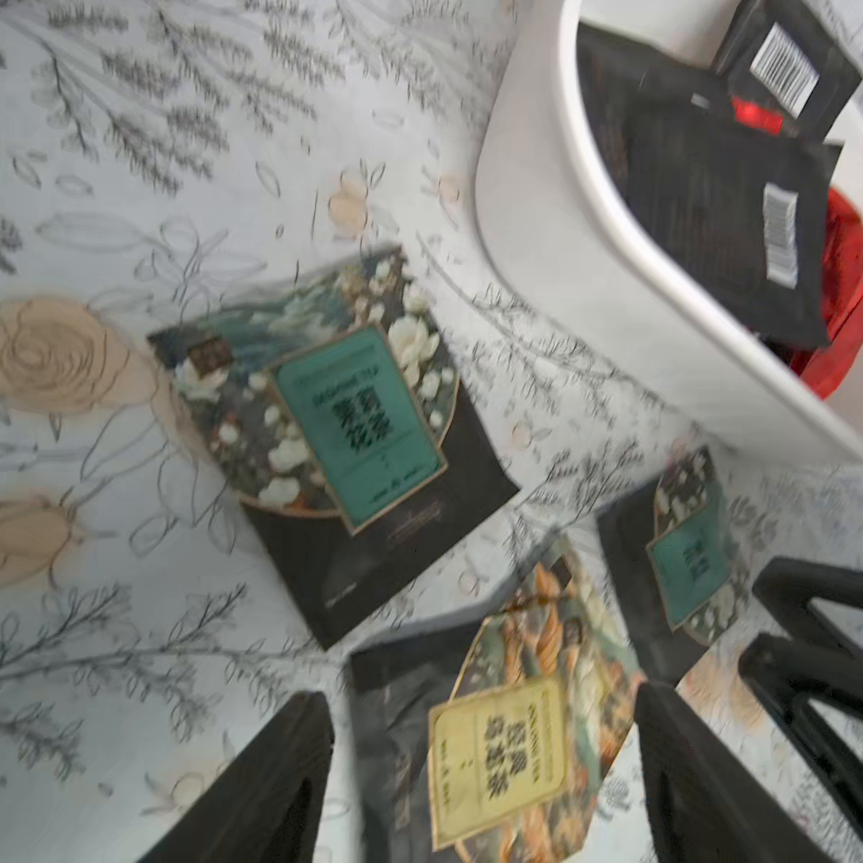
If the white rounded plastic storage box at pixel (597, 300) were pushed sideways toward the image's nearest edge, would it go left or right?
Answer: right
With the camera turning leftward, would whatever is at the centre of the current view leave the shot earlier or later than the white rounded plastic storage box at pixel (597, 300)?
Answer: later
